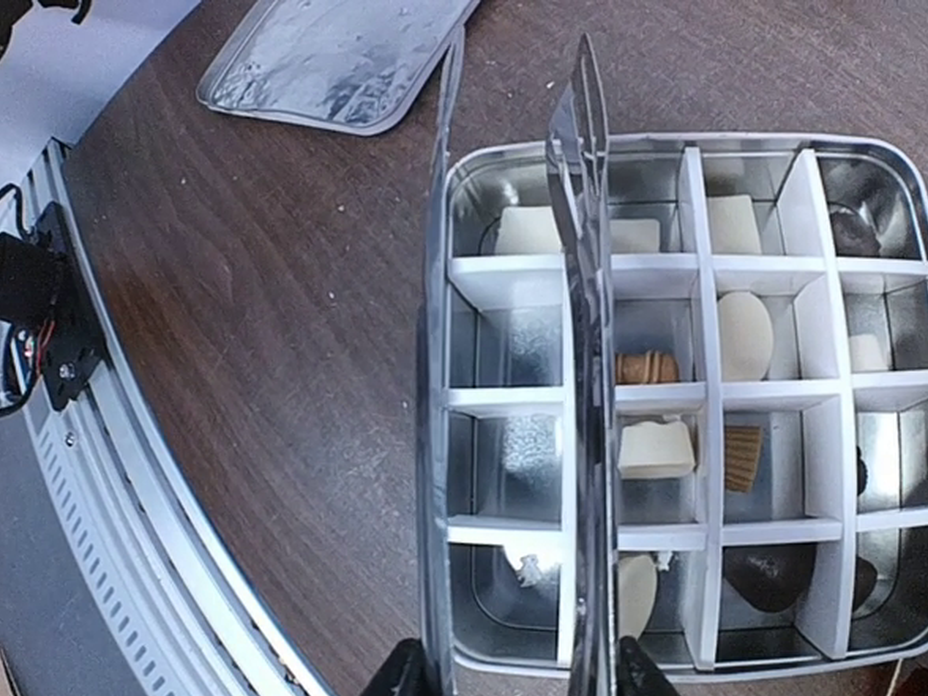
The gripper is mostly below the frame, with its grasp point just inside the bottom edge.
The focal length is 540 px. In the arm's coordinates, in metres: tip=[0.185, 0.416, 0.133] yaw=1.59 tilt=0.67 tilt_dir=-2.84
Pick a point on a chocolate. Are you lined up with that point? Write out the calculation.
Chocolate: at (770, 575)
Going straight down, the gripper lands at: (581, 573)
Gap right in the image ≈ 0.071 m
Gap up in the image ≈ 0.000 m
Image right, in the arm's axes = (cos(yaw), sin(yaw)) = (cos(1.59), sin(1.59)) = (-0.019, 1.000)
Image up, in the arm's axes = (-sin(yaw), cos(yaw)) = (-1.000, -0.019)
Move = gap right × image right + gap up × image up = 0.071 × (-0.019, 1.000) + 0.000 × (-1.000, -0.019) = (-0.001, 0.071) m
New position = tip + move = (0.185, 0.416) + (-0.001, 0.071) = (0.184, 0.487) m
Length of the move = √((-0.001)² + 0.071²) = 0.071 m
Lined up (within 0.02 m)? 0.071 ≥ 0.02, so no
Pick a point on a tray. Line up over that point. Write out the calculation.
Tray: at (510, 482)
Going straight down, the gripper lands at: (581, 573)
Gap right in the image ≈ -0.028 m
Gap up in the image ≈ 0.039 m
Image right, in the arm's axes = (cos(yaw), sin(yaw)) = (cos(1.59), sin(1.59)) = (-0.019, 1.000)
Image up, in the arm's axes = (-sin(yaw), cos(yaw)) = (-1.000, -0.019)
Move = gap right × image right + gap up × image up = -0.028 × (-0.019, 1.000) + 0.039 × (-1.000, -0.019) = (-0.038, -0.029) m
New position = tip + move = (0.185, 0.416) + (-0.038, -0.029) = (0.147, 0.387) m
Length of the move = √((-0.038)² + (-0.029)²) = 0.048 m
Lined up before moving (within 0.02 m)? 0.048 ≥ 0.02, so no
